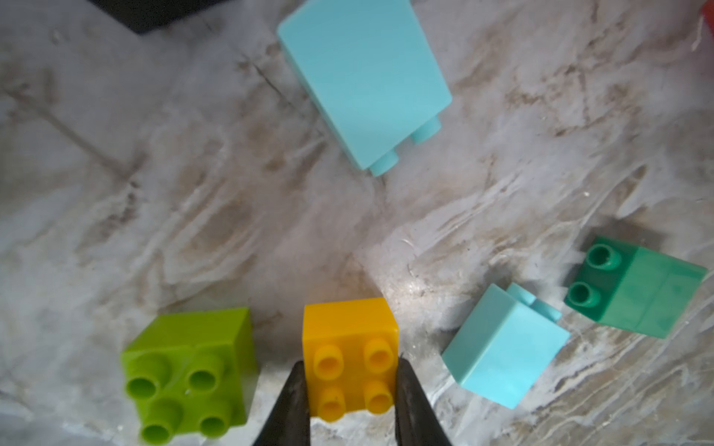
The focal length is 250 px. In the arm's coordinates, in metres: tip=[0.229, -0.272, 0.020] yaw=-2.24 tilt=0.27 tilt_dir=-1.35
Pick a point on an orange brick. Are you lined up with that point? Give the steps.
Orange brick: at (350, 359)
Going straight down, the gripper lands at: (353, 373)
Offset right in the image ≈ -0.002 m
Offset up in the image ≈ 0.014 m
Image right, in the arm's axes = (cos(yaw), sin(yaw)) = (cos(-2.24), sin(-2.24)) = (-0.620, -0.784)
Image up, in the arm's axes = (-sin(yaw), cos(yaw)) = (0.784, -0.620)
Move = offset right × image right + offset up × image up = -0.002 × (-0.620, -0.784) + 0.014 × (0.784, -0.620) = (0.012, -0.007) m
Target = tip + move = (0.229, -0.272) + (0.012, -0.007) = (0.241, -0.279) m
Distance to move = √(0.012² + (-0.007)²) = 0.014 m
Lined up (within 0.02 m)? 0.014 < 0.02, so yes
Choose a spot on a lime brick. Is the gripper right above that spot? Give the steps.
Lime brick: at (188, 374)
Going straight down, the gripper lands at: (353, 373)
Offset right in the image ≈ -0.049 m
Offset up in the image ≈ 0.019 m
Image right, in the arm's axes = (cos(yaw), sin(yaw)) = (cos(-2.24), sin(-2.24)) = (-0.620, -0.784)
Image up, in the arm's axes = (-sin(yaw), cos(yaw)) = (0.784, -0.620)
Move = offset right × image right + offset up × image up = -0.049 × (-0.620, -0.784) + 0.019 × (0.784, -0.620) = (0.045, 0.027) m
Target = tip + move = (0.229, -0.272) + (0.045, 0.027) = (0.274, -0.245) m
Distance to move = √(0.045² + 0.027²) = 0.052 m
Lined up (within 0.02 m)? 0.052 ≥ 0.02, so no
